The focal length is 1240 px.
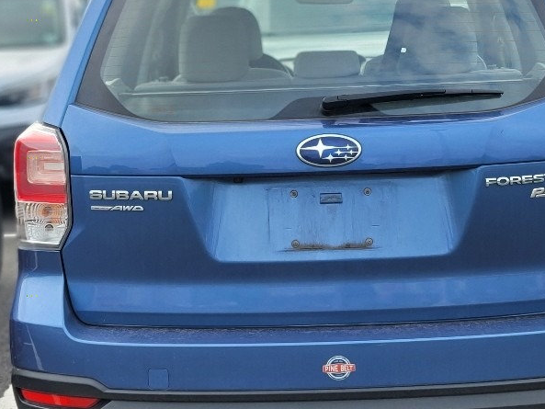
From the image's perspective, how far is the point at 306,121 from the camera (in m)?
3.31

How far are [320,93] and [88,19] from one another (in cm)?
73

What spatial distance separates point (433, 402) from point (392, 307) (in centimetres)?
27

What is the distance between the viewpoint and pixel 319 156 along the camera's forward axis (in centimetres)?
325

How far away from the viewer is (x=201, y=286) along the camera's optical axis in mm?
3308

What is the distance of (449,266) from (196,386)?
741 millimetres

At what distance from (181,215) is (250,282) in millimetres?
256

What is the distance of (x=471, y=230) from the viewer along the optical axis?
10.7 feet

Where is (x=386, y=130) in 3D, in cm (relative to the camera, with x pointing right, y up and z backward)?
(30, 20, -328)

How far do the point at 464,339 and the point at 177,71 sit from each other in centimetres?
114

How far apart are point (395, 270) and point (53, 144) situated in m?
1.00

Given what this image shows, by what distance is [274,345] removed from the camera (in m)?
3.24

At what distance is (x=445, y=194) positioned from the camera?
3.28m

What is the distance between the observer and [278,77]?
3.50 metres

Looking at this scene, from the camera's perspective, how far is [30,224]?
345cm

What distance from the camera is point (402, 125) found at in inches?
130

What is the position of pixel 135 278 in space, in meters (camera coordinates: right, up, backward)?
(-0.37, -0.20, -3.35)

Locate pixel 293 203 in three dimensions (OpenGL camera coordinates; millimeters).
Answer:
(56, 2, -3278)
